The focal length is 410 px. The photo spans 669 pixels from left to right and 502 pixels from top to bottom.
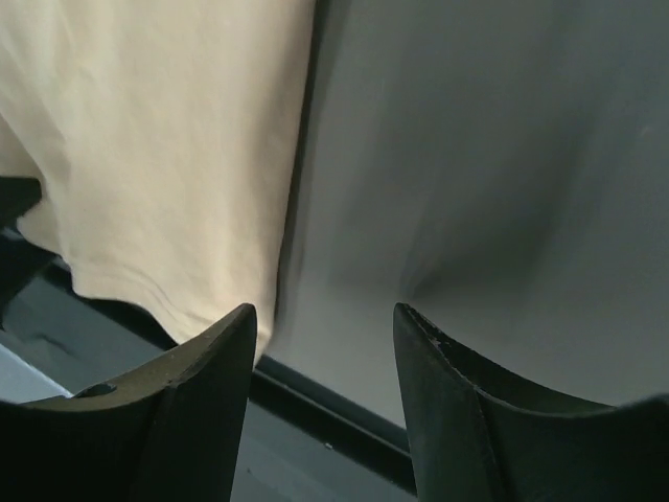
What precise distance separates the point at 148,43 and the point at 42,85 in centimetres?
7.4

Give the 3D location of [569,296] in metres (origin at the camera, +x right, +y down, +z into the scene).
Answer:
(0.075, 0.013, 0.129)

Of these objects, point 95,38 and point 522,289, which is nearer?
point 522,289

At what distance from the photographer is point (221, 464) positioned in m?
0.10

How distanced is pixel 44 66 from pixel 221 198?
105 millimetres

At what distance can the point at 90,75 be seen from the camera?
0.17 metres

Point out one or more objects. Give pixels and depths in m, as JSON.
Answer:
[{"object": "dark rail", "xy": [335, 403], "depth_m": 0.205}, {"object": "tan t-shirt", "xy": [157, 136], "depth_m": 0.171}]

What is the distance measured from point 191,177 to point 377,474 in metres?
0.17

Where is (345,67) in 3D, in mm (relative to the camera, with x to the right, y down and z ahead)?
(3, -58, 126)

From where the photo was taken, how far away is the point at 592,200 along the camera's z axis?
4.49 inches

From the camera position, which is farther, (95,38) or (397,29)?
(95,38)

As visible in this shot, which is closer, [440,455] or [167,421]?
[167,421]

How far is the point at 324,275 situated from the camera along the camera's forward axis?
169 mm

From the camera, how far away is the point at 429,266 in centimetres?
14.6

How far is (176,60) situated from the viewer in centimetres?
15.0

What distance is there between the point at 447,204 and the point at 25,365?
0.41 m

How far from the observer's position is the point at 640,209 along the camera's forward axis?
11.0cm

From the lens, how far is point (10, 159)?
233 mm
